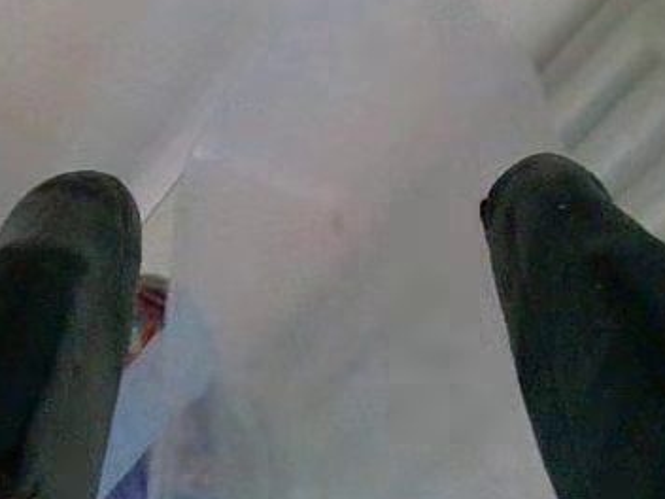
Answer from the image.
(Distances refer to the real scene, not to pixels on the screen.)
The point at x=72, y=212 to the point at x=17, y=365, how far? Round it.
~1 in

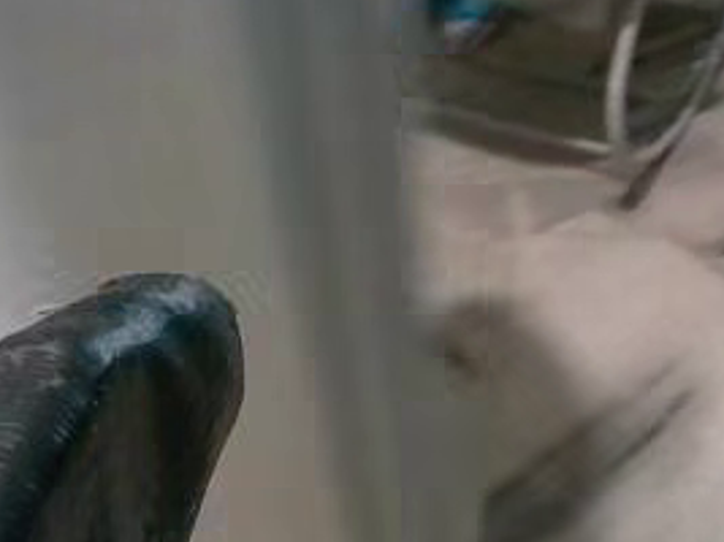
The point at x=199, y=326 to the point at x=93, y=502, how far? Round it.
~1 in

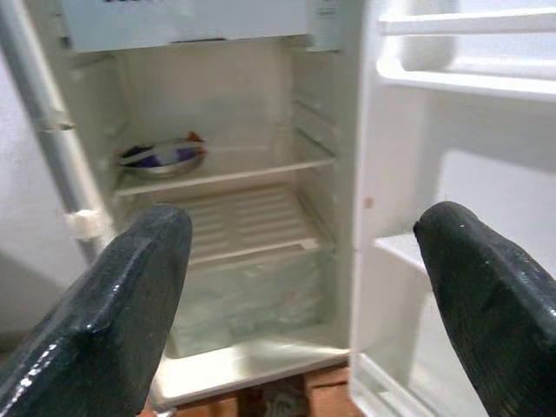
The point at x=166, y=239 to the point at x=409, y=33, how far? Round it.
~13 in

